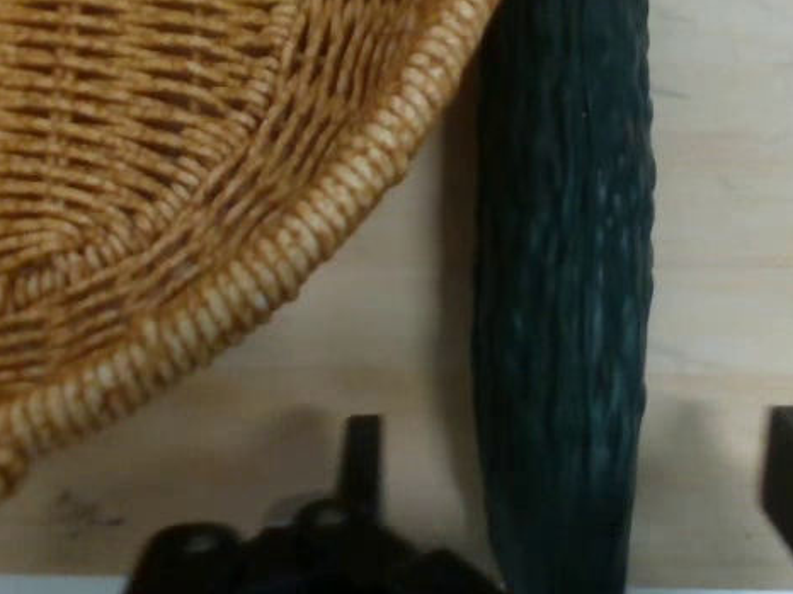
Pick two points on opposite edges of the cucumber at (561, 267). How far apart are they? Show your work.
Physical size ≈ 3.4 cm
Edge pixels: (476, 265), (651, 270)
Apparent size = √((651 − 476)² + (270 − 265)²) = 175 px
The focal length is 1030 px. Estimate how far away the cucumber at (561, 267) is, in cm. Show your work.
Distance = focal length × physical size ÷ apparent size = 1030 × 3.4 ÷ 175 = 20.0 cm
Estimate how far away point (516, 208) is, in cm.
20.1
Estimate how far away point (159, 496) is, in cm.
21.5
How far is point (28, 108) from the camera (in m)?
0.229
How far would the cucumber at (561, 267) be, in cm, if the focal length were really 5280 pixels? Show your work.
Distance = focal length × physical size ÷ apparent size = 5280 × 3.4 ÷ 175 = 102.6 cm
